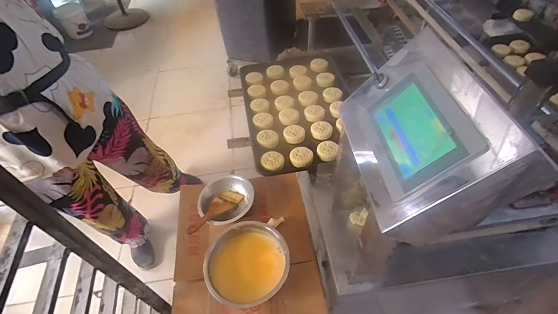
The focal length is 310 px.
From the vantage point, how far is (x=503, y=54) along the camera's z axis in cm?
132.4

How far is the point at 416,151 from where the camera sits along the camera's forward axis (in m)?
0.47

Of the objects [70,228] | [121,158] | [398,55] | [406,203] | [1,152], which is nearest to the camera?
[406,203]

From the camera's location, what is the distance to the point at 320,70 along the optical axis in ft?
4.20

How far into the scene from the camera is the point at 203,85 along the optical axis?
8.220 feet

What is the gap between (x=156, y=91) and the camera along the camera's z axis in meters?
2.37

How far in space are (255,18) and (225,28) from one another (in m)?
0.26

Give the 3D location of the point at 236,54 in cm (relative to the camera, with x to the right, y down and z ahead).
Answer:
(-31.3, -76.7, 227.6)

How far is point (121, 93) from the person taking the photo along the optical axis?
7.515ft

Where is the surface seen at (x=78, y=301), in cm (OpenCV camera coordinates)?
(-38.4, 27.7, 58.5)

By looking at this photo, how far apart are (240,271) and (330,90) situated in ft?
2.33

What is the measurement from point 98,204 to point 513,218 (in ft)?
4.18

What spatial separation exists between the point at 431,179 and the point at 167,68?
2.60 metres

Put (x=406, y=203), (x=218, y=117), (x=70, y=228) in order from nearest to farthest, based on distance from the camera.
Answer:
(x=406, y=203) → (x=70, y=228) → (x=218, y=117)

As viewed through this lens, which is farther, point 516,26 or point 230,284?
point 516,26

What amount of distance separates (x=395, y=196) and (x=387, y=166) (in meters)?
0.05

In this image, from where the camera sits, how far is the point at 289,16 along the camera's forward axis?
238.3 cm

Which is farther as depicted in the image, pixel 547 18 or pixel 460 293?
pixel 547 18

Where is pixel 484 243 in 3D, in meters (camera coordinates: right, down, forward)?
(0.546, 0.230, 0.812)

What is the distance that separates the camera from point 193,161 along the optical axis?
1916 mm

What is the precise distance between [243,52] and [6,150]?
1699 millimetres

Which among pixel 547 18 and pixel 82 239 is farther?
pixel 547 18

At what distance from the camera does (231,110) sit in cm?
224.6
